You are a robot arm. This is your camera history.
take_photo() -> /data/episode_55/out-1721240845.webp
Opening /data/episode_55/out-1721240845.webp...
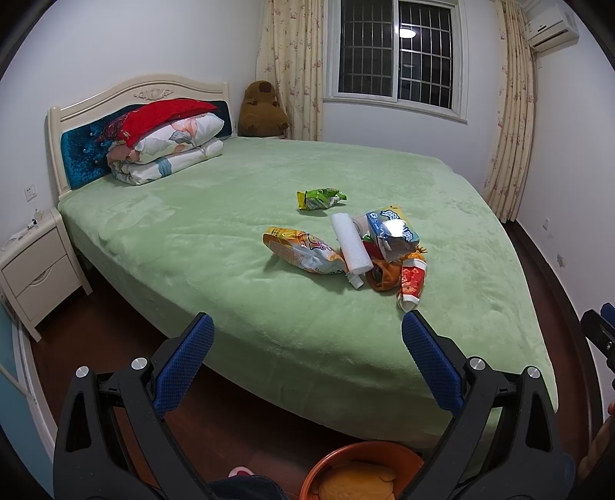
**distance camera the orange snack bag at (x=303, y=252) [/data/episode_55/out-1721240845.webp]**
about 34.6 cm

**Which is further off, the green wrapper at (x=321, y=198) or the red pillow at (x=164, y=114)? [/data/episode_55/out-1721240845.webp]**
the red pillow

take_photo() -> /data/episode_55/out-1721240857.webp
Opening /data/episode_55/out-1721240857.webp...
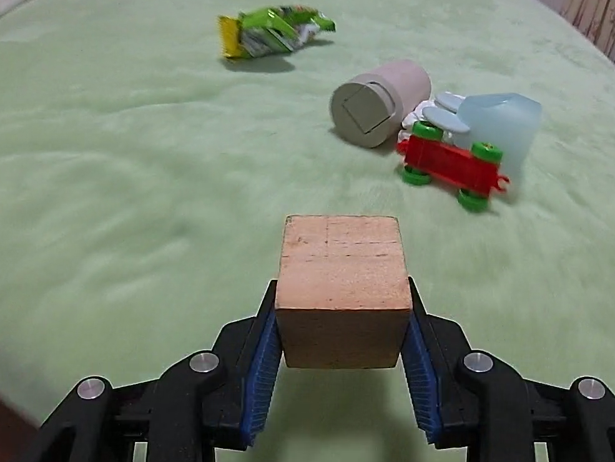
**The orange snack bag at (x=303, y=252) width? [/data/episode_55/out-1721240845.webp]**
about 5.3 cm

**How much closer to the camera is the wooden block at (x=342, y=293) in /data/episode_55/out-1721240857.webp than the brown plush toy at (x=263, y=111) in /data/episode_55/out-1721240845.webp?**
203.4 cm

